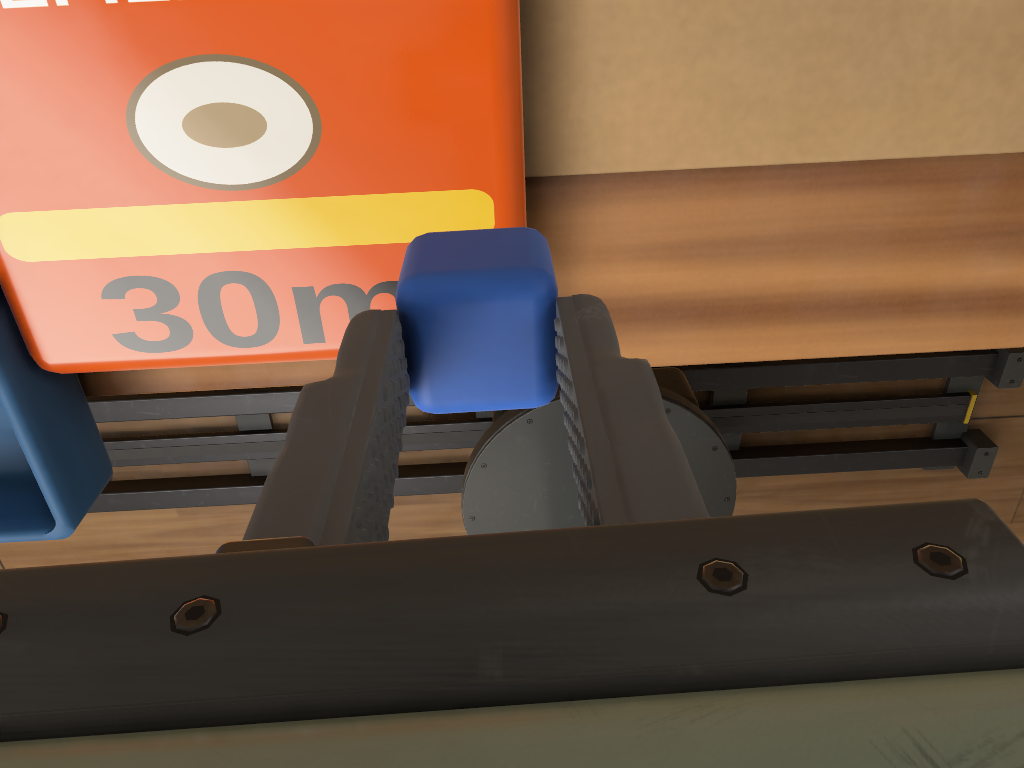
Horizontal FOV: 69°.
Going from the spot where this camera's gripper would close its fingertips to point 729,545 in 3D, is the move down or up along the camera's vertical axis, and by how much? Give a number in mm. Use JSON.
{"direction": "down", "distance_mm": 25}

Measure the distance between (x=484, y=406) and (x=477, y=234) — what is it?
1.60 inches

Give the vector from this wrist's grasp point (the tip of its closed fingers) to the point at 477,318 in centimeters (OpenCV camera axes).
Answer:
(0.0, -0.5, -0.8)

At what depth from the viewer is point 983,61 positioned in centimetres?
30.2

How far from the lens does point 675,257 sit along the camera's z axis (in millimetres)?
344

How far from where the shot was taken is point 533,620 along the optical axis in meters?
0.07

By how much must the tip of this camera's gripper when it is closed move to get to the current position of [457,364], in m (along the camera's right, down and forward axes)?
(-0.005, 0.005, -0.002)

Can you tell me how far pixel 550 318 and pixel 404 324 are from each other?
31mm

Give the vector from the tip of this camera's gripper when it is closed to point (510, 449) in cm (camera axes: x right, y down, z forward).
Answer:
(0.5, 10.3, 89.4)

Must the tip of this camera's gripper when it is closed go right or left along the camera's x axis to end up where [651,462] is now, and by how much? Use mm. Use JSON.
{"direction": "right", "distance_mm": 27}

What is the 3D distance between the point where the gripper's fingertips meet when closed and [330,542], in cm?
7.4

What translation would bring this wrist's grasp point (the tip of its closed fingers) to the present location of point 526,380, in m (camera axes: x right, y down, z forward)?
(0.010, 0.008, 0.000)

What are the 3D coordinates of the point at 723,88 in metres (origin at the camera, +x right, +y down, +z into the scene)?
(0.087, -0.121, 0.303)

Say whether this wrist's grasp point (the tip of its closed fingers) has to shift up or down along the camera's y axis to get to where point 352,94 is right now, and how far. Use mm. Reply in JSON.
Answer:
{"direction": "up", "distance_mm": 95}

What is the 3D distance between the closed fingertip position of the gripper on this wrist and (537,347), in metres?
0.01

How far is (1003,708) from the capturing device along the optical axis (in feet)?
0.19

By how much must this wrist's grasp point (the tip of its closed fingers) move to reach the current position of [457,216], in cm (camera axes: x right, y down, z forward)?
(-1.5, -5.7, 12.9)

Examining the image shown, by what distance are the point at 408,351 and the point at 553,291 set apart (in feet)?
0.11

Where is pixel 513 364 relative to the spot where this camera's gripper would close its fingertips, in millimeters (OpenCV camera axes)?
(7, 5, -2)

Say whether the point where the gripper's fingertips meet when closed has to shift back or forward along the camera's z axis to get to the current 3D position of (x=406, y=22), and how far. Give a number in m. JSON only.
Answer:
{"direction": "forward", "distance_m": 0.093}
